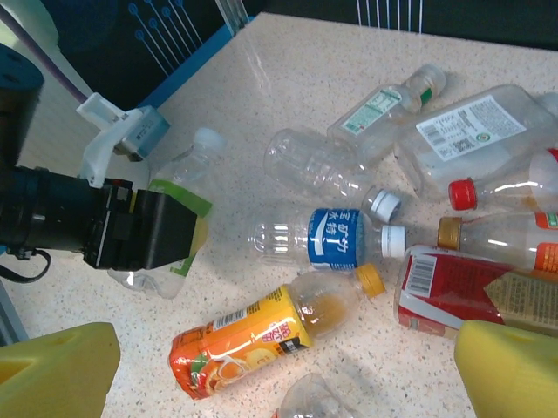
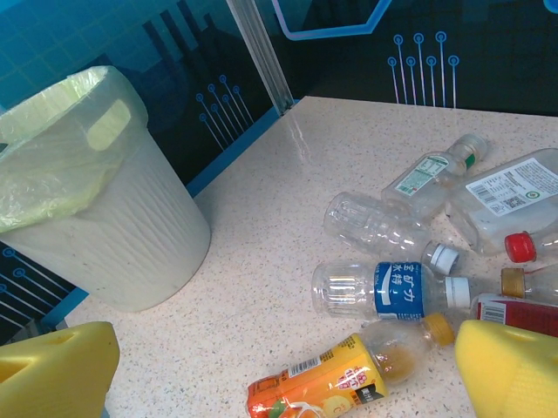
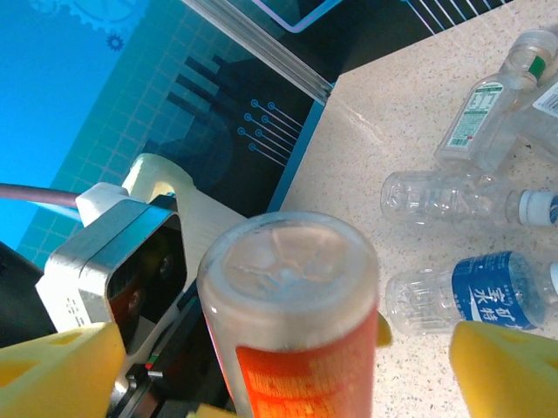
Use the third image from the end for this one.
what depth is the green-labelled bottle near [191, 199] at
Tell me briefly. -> Somewhere near 30.4 cm.
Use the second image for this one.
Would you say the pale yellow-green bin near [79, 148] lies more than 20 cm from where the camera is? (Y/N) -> Y
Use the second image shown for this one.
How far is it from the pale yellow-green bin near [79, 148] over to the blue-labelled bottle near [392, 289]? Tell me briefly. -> ~36.4 cm
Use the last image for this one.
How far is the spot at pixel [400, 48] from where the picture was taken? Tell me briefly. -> I'd estimate 62.5 cm.
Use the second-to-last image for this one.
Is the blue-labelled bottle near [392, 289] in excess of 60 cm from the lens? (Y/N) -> N
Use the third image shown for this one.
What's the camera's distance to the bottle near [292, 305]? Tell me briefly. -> It's 9.0 cm away.
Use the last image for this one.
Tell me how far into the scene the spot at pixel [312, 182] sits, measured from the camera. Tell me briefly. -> About 67.7 cm from the camera.
